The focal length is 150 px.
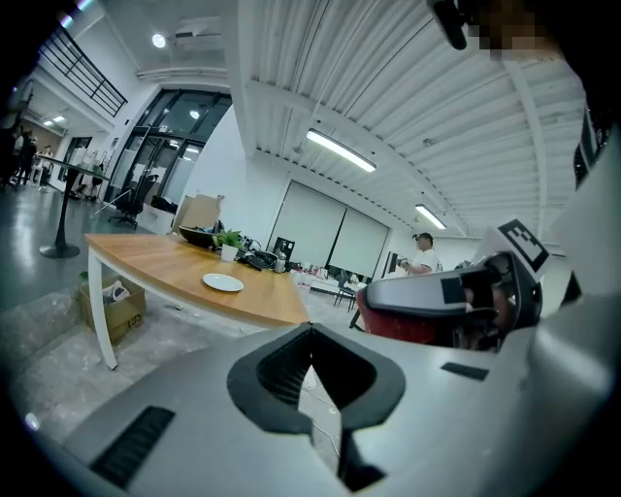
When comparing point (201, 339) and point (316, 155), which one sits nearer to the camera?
point (201, 339)

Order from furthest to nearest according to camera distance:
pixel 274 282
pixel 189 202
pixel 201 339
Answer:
pixel 189 202, pixel 201 339, pixel 274 282

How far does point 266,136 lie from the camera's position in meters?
2.453

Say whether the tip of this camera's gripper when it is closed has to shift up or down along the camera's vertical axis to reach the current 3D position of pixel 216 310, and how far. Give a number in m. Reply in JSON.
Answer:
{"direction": "down", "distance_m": 0.119}

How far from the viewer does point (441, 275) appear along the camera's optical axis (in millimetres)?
89

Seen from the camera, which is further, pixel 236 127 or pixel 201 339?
pixel 236 127

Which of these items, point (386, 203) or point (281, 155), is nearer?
point (281, 155)

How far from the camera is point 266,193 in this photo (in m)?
3.267

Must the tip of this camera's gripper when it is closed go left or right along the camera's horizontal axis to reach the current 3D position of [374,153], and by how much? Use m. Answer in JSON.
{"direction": "right", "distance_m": 1.046}

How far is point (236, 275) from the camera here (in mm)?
652

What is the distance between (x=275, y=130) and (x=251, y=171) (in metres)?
1.189

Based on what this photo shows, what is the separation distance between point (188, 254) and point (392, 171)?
307.4 centimetres

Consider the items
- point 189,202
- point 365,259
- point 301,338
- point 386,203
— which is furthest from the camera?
point 365,259

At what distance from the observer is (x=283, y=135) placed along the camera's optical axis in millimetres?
2297

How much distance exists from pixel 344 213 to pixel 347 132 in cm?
238.7

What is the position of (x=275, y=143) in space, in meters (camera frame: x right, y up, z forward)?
(-0.732, 2.224, 2.630)

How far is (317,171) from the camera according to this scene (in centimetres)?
331.3

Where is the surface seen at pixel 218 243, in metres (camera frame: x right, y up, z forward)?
(-0.620, 0.043, 0.903)

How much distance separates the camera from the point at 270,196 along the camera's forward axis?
10.836ft

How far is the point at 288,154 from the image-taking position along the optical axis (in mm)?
2955

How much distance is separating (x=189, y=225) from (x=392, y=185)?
4492mm

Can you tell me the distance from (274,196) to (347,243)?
232.0 cm

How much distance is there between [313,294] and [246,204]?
269.9cm

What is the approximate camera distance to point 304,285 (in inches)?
137.93

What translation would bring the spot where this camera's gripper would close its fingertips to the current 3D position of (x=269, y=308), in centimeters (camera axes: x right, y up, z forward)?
(-14.3, -14.1, 34.6)

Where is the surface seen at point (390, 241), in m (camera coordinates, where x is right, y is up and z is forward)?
(2.520, 0.261, 4.266)

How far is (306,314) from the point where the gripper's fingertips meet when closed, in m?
0.439
